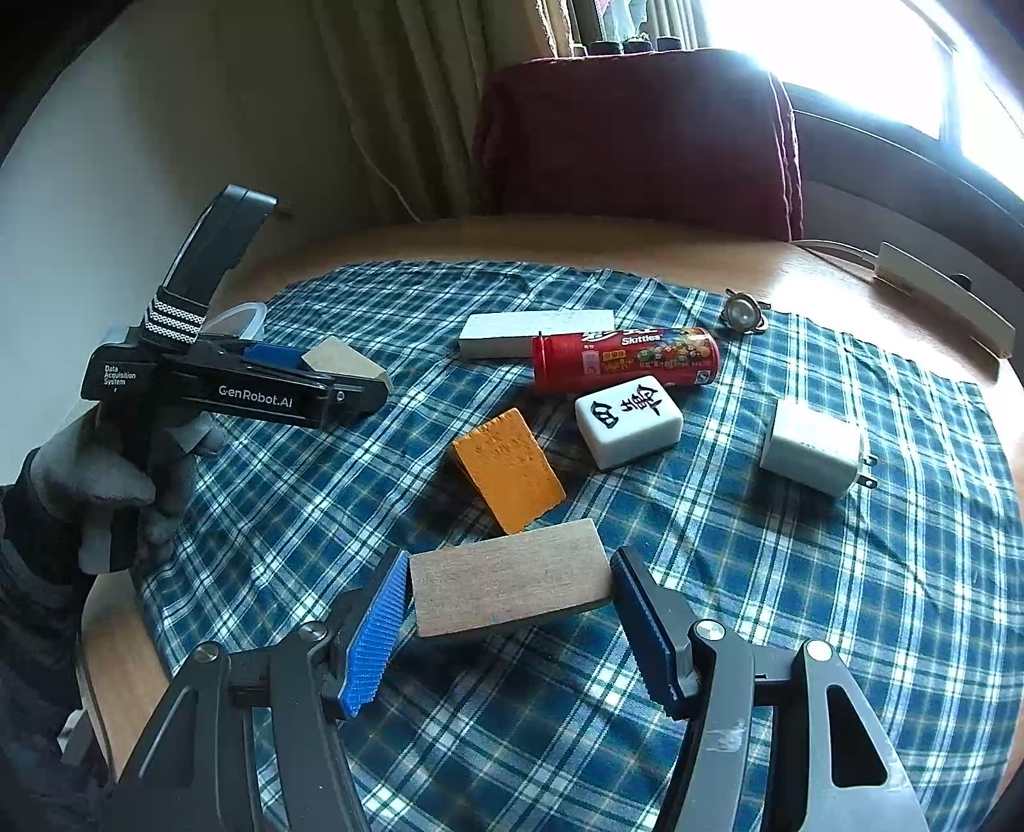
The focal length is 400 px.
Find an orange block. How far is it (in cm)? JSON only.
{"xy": [499, 454], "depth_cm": 15.3}
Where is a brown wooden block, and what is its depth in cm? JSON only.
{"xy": [471, 591], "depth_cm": 10.8}
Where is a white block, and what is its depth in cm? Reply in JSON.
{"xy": [631, 420], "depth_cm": 15.4}
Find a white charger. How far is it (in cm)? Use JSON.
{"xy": [816, 448], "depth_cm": 12.3}
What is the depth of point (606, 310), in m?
0.22
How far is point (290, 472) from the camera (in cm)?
19.9
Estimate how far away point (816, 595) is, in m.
0.11
